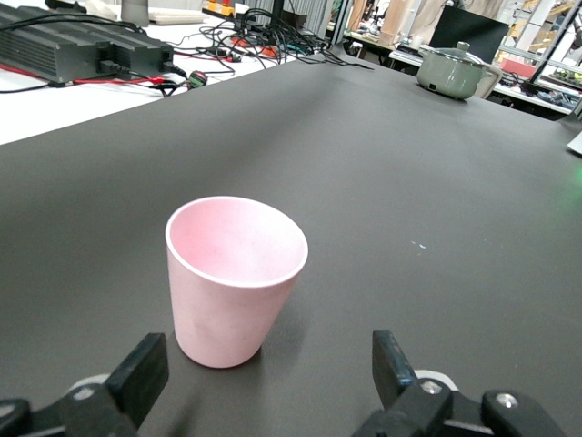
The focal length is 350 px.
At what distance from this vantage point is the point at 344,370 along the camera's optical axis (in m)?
0.234

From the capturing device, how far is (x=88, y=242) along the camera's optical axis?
27.2 cm

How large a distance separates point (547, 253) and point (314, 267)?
0.344 metres

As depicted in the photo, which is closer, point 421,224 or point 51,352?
point 51,352

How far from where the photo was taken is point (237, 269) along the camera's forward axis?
0.235 meters

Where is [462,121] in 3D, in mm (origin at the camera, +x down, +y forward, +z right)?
(-305, 1061, 510)

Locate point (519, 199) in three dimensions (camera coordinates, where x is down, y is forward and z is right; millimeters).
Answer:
(-39, 604, 390)

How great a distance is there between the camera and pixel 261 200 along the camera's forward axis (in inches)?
15.28

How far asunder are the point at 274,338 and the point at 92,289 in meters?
0.128

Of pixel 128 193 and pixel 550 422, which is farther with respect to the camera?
pixel 128 193

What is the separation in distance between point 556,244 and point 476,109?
1038 millimetres

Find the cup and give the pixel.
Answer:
(236, 278)

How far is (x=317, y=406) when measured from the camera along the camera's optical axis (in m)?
0.208

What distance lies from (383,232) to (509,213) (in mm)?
274

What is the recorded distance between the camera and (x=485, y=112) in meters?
1.335

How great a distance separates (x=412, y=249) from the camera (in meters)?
0.380

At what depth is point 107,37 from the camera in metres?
0.601
